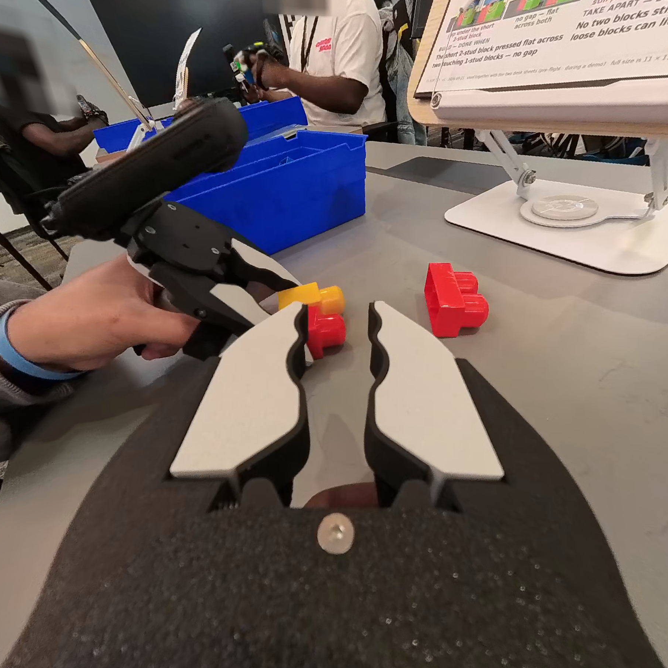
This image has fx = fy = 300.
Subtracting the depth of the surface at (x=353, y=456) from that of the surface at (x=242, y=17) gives 2.768 m.
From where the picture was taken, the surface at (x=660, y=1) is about 0.172 m away.
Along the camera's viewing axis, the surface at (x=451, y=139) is 3.006 m out.
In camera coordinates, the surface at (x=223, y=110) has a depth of 0.149 m.
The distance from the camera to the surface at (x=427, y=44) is 0.311 m.
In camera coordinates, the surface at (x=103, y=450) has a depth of 0.226 m.
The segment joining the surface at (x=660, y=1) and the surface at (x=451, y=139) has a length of 3.517 m.
